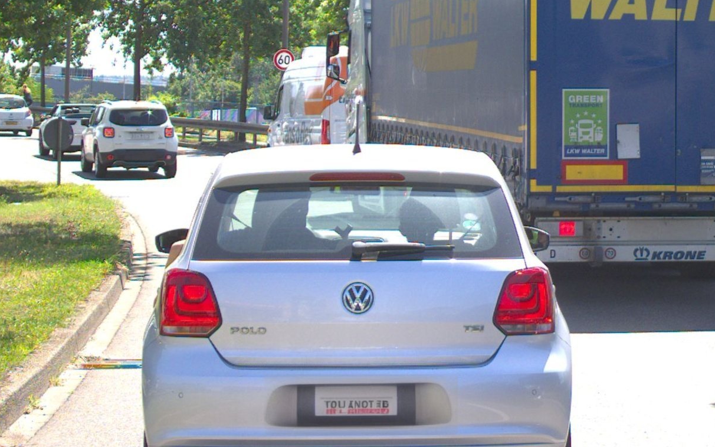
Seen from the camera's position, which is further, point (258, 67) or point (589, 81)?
point (258, 67)

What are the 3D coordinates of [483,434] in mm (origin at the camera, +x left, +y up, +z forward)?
(-453, -751, 7269)

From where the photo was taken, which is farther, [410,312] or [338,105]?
[338,105]

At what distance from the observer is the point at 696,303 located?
1742cm

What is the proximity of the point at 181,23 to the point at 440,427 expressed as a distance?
6625cm

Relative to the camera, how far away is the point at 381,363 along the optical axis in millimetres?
7341

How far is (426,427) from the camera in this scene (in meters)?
7.23

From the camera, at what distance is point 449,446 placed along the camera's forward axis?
7261 mm

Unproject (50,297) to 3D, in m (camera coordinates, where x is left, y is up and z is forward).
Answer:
(2.43, -0.58, 16.10)

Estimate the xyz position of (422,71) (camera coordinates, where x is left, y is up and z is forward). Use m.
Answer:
(-0.84, 1.95, 26.02)

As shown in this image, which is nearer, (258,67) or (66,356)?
(66,356)

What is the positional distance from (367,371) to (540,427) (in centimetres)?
66

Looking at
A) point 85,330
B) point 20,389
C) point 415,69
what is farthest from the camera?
point 415,69

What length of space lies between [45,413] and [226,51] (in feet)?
214

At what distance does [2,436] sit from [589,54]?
8.24 metres

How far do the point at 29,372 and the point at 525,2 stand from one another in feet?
24.9

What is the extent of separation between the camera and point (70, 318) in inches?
569

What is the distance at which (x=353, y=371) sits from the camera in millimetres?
7328

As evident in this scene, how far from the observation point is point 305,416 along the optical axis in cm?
731

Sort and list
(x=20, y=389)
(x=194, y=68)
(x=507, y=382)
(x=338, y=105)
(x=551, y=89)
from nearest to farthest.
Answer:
(x=507, y=382) → (x=20, y=389) → (x=551, y=89) → (x=338, y=105) → (x=194, y=68)

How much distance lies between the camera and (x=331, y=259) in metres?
8.61

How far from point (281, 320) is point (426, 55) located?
724 inches

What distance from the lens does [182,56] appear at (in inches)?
3018
